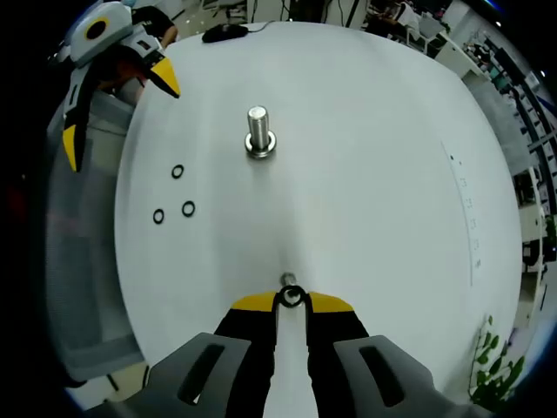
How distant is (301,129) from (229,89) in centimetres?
13.5

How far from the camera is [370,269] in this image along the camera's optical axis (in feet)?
0.622

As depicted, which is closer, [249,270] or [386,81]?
[249,270]

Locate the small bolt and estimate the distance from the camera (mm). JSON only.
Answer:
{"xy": [287, 279], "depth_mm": 176}

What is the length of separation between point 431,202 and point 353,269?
164 mm

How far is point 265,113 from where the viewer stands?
145 mm

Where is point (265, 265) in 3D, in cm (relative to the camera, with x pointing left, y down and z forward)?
(2.1, 5.3, 18.4)

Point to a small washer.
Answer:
[301, 296]

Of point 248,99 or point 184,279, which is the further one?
point 248,99

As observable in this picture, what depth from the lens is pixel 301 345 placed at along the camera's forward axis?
16.8 cm

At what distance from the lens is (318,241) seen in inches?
7.58

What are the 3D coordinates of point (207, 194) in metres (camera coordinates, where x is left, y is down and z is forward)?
(0.088, -0.021, 0.195)

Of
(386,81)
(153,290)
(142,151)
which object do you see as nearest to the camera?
(153,290)

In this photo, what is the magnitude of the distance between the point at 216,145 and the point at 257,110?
8.7cm

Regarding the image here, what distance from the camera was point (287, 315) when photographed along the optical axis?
17.5 cm

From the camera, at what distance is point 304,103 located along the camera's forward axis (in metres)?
0.228

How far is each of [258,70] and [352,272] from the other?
32.9 centimetres

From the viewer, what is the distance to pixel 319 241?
7.58 inches

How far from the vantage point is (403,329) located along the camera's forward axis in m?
0.176
